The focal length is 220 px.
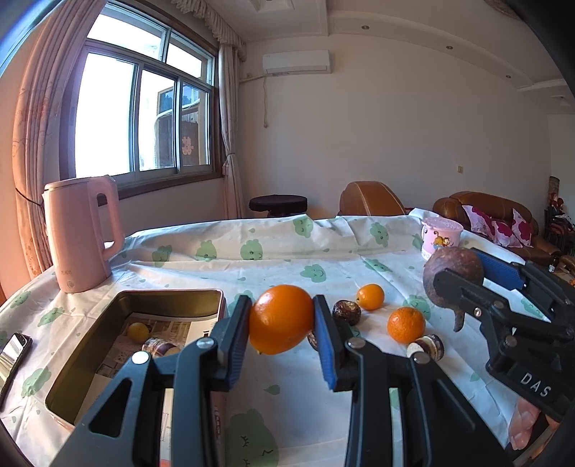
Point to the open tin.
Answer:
(90,338)

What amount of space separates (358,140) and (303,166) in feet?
2.368

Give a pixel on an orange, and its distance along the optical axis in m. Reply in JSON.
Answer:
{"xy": [281, 319], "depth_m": 0.101}

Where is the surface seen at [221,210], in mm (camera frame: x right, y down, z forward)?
(-653, -391, 2339)

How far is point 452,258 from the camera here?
0.362 ft

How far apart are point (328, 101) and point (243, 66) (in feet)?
3.882

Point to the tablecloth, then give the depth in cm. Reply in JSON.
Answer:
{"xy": [287, 259], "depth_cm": 42.3}

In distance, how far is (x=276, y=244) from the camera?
440 mm

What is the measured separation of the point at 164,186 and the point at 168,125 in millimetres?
598

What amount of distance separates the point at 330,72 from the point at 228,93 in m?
1.212

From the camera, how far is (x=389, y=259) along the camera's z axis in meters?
0.416

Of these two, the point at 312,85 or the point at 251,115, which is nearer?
the point at 312,85

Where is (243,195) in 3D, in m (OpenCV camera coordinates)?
(-0.467, -0.617, 2.642)

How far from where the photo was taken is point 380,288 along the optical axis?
270 mm

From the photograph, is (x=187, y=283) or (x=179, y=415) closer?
(x=179, y=415)

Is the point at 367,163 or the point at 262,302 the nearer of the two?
the point at 262,302

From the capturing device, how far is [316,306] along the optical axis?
0.107 meters

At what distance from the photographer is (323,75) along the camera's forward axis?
1.983 metres

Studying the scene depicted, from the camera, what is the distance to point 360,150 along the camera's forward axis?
87.87 inches

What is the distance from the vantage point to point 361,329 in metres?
0.236
